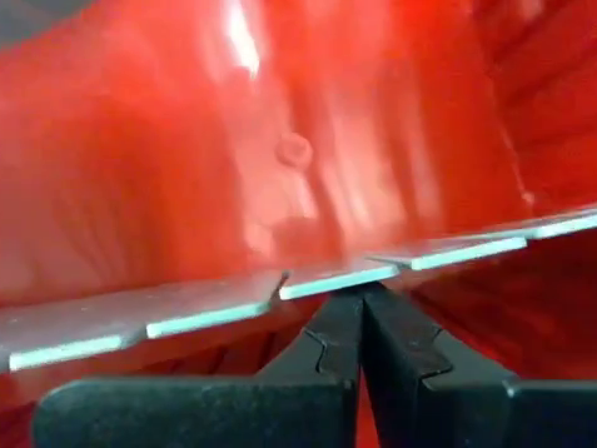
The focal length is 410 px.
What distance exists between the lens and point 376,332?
80 mm

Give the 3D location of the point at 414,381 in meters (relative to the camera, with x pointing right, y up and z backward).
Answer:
(0.017, -0.024, -0.059)

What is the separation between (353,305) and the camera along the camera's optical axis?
8.4 cm

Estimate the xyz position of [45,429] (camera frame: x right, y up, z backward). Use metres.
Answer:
(-0.022, -0.018, -0.036)

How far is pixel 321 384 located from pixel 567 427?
2.2 centimetres

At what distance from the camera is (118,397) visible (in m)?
0.04

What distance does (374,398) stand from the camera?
0.09 m

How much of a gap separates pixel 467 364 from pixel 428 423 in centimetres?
1.0

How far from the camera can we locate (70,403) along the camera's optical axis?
0.04 m

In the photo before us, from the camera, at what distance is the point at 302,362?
62 mm

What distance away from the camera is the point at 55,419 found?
3.6 cm

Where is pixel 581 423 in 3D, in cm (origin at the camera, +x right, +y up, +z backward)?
(2.5, -1.8, -3.4)

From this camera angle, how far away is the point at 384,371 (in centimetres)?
7.6

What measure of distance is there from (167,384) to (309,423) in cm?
1.3

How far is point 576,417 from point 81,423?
0.04m

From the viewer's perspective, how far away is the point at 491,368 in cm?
5.8
